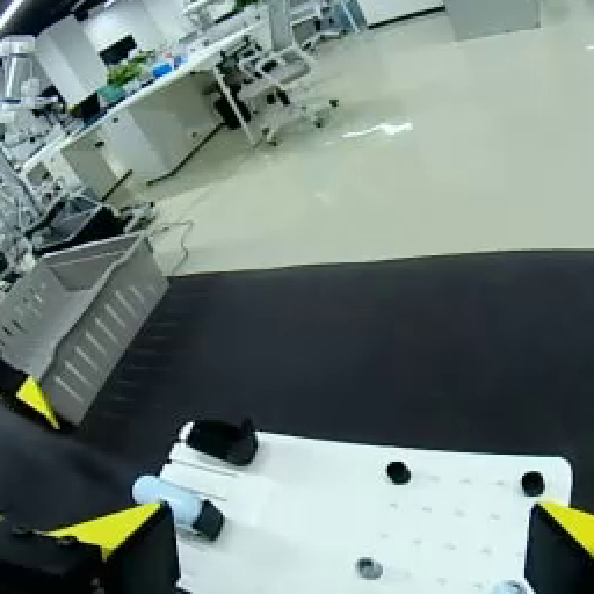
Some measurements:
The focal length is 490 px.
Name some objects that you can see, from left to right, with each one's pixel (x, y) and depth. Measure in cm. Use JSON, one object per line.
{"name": "white desk", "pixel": [207, 56], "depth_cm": 266.3}
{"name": "black plastic part", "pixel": [233, 444], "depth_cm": 32.1}

